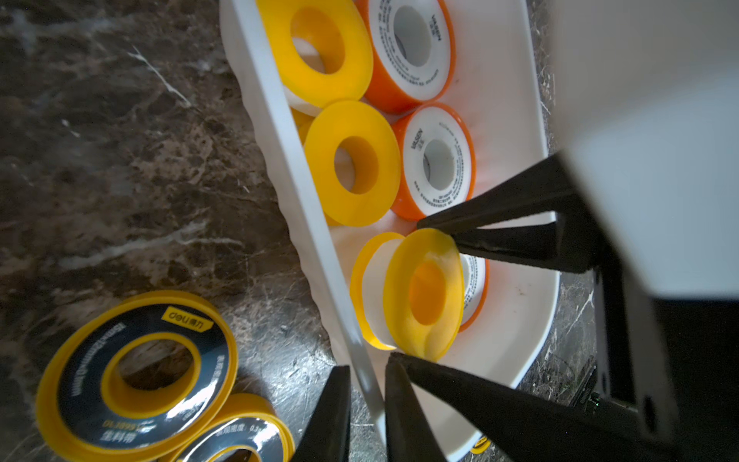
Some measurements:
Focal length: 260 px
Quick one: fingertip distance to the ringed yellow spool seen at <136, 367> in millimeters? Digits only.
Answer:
95
